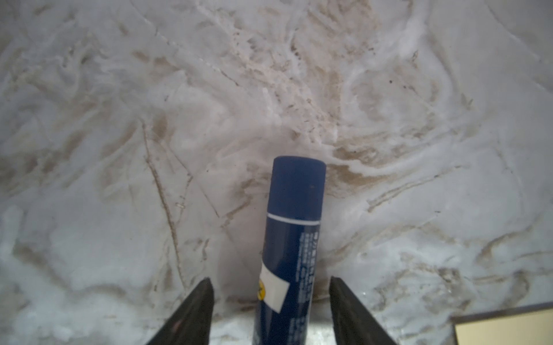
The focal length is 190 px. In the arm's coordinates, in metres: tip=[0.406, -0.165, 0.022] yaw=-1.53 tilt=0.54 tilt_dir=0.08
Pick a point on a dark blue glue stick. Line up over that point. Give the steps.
Dark blue glue stick: pixel (287, 276)
Spot straight below the gripper: (271, 293)
Error right in the image ≈ 0.007 m
Error up in the image ≈ 0.015 m
Image right, in the arm's axes = (cos(yaw), sin(yaw)) = (cos(-1.53), sin(-1.53)) = (0.041, -0.999)
Image up, in the arm's axes = (-sin(yaw), cos(yaw)) = (0.999, 0.041)
Move = error right · image right + error up · image up = 0.007 · (0.041, -0.999) + 0.015 · (0.999, 0.041) = (0.015, -0.006) m
Target = tip + move = (0.406, -0.165) + (0.015, -0.006) = (0.421, -0.171) m
Distance to move = √(0.015² + (-0.006)²) = 0.016 m
Already lined up (within 0.02 m)? 0.016 < 0.02, so yes
